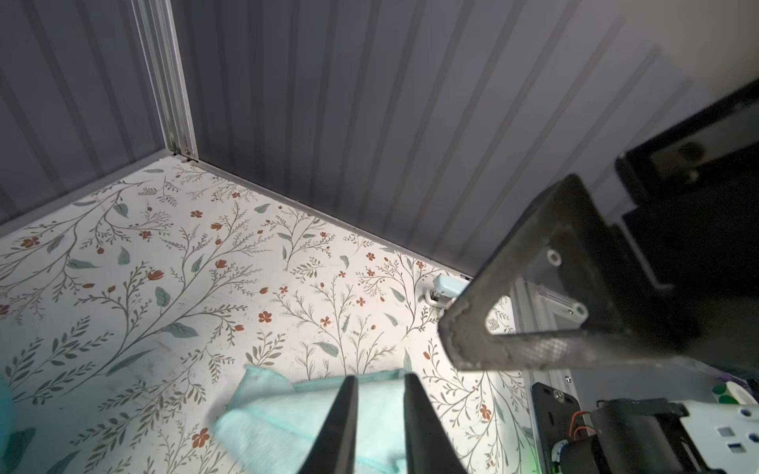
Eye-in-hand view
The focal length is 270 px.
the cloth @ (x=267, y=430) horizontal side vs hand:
Left
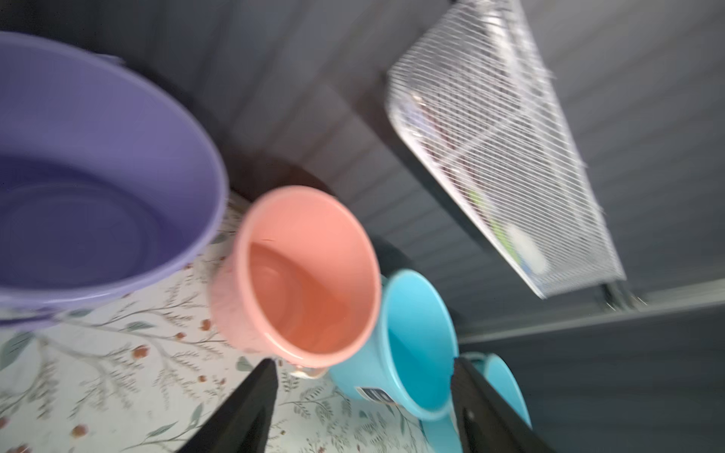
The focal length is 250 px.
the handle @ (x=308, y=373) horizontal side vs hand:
Left
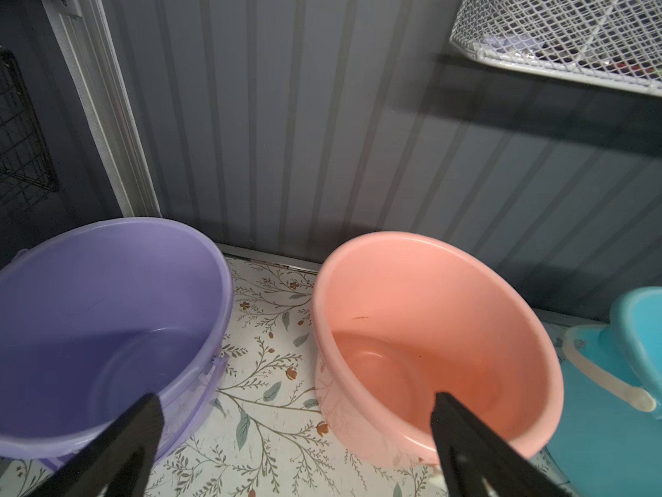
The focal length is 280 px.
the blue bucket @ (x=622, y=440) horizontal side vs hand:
Right
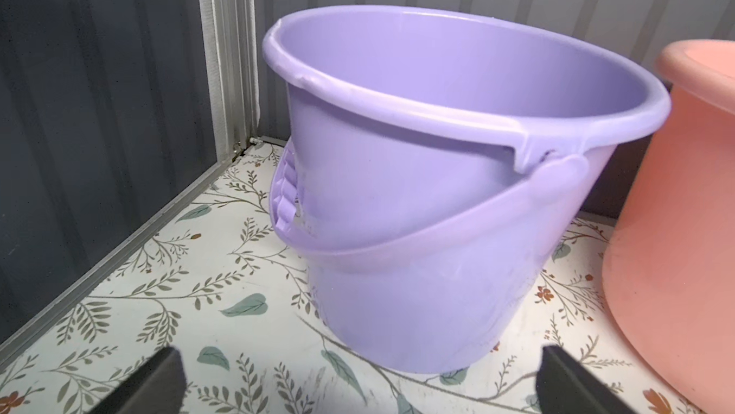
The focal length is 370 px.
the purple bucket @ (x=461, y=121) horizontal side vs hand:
Right
